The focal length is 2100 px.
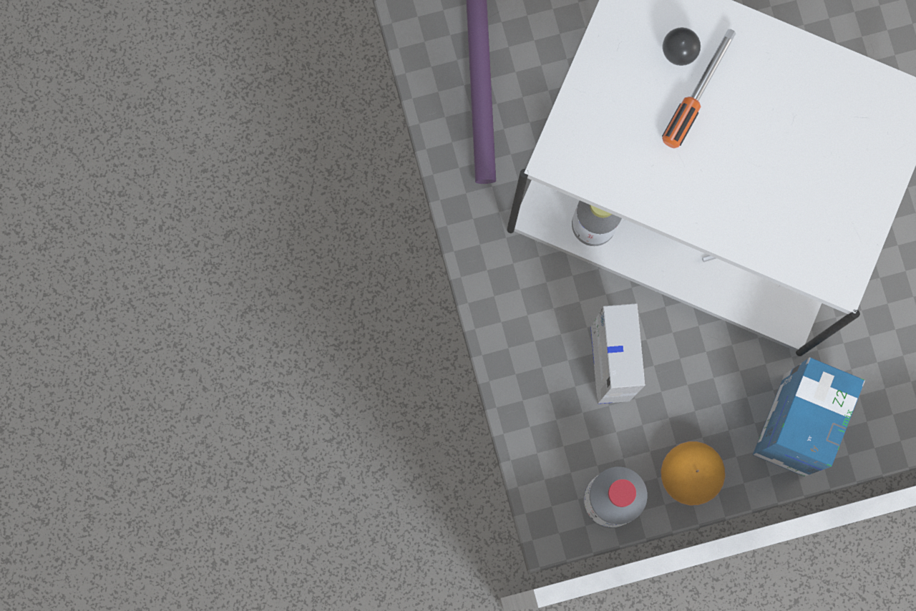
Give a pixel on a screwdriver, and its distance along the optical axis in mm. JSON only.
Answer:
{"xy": [692, 102], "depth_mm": 2172}

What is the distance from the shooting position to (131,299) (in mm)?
3198

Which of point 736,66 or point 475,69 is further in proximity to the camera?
point 475,69

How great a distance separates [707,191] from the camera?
2180 mm

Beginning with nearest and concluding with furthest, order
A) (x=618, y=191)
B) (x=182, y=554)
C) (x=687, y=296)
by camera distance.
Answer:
(x=618, y=191) < (x=687, y=296) < (x=182, y=554)

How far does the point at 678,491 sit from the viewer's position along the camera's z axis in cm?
239.7

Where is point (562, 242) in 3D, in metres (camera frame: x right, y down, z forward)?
(0.124, -0.074, 2.477)

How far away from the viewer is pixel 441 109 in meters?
2.515

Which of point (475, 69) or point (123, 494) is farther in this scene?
point (123, 494)

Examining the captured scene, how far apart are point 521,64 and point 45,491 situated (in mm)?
1095

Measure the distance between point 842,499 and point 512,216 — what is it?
1017 mm

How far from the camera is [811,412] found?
7.560 ft

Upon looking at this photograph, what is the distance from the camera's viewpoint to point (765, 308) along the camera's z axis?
2470mm

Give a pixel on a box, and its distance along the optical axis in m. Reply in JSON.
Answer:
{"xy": [617, 353], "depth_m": 2.302}

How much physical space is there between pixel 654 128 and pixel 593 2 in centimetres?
39.6

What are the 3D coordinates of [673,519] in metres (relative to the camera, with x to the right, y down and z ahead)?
(0.250, 0.249, 2.448)

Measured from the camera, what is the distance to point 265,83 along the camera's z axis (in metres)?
3.252

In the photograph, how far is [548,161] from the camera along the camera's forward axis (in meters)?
2.181

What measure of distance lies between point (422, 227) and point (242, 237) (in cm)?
27.6
